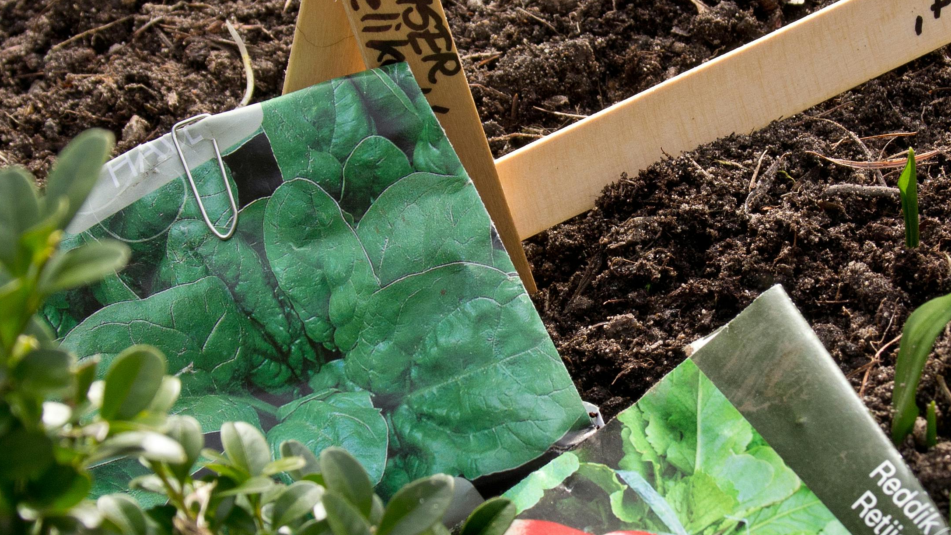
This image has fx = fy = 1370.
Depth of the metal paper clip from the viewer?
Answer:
375mm
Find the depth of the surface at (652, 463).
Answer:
351mm
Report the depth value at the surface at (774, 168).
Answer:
429mm
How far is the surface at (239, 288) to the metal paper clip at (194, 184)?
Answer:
31mm
